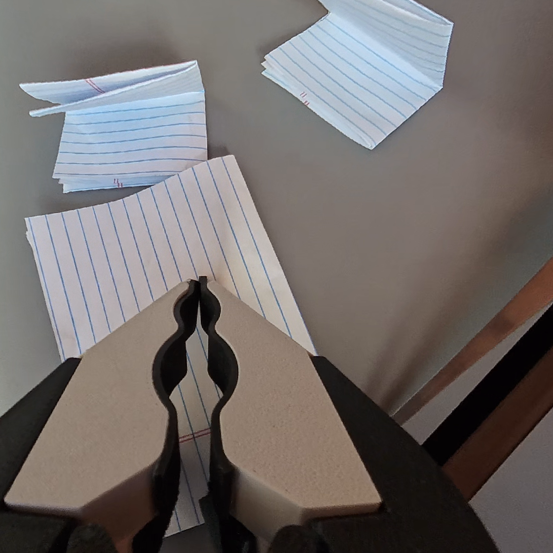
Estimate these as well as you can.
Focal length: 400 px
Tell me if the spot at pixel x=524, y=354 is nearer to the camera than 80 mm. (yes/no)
No
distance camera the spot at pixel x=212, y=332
104 mm
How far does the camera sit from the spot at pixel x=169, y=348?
95 mm
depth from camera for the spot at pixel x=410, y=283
163 mm
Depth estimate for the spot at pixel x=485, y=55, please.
208 mm
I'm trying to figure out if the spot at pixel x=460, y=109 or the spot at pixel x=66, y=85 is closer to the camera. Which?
The spot at pixel x=66, y=85
